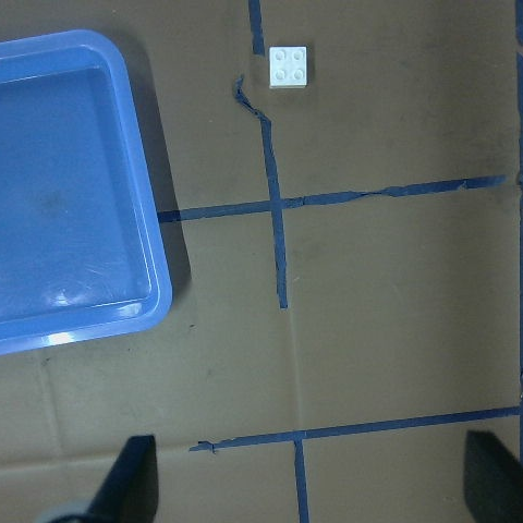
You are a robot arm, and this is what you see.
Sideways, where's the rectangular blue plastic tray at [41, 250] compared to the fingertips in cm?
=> About 22.9 centimeters to the left, I think.
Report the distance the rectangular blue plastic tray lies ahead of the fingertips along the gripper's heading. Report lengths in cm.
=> Around 32.4 centimeters forward.
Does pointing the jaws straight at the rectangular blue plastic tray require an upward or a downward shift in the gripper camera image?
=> Up, toward the rectangular blue plastic tray.
